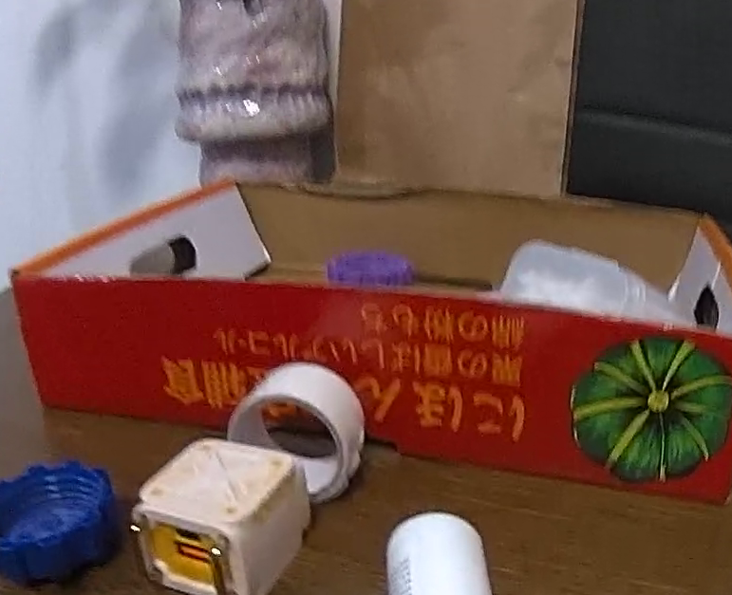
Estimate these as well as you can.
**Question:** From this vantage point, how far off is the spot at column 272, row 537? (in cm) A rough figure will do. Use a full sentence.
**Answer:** From the viewpoint of this photo, the spot at column 272, row 537 is 20 cm away.

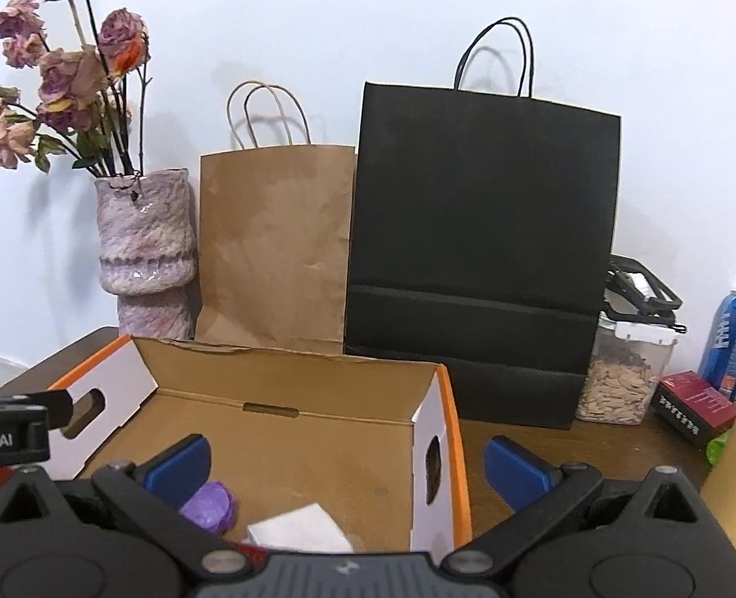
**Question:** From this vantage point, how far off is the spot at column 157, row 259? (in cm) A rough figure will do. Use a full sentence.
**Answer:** From the viewpoint of this photo, the spot at column 157, row 259 is 46 cm away.

